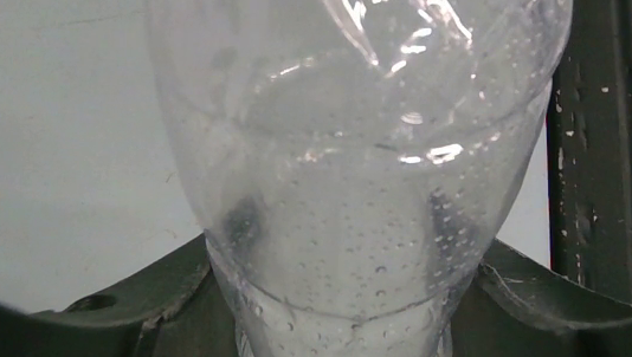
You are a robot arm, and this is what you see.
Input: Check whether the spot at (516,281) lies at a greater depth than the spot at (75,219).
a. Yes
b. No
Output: b. No
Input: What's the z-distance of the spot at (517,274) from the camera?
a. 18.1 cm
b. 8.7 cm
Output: b. 8.7 cm
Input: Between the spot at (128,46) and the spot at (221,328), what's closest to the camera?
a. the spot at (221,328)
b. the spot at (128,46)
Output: a. the spot at (221,328)
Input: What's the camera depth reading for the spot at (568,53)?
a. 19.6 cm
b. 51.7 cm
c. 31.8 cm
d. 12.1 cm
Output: c. 31.8 cm
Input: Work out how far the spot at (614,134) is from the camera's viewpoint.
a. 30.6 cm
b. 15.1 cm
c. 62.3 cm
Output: a. 30.6 cm
